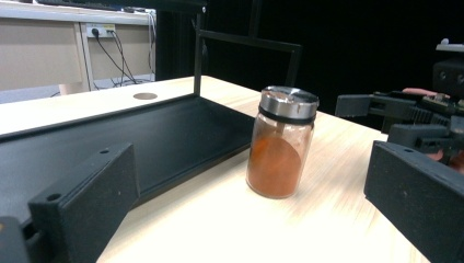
What does the jar measure across?
57 millimetres.
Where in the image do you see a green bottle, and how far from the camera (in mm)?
There isn't a green bottle in this view.
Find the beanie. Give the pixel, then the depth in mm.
I don't see the beanie anywhere in the frame.
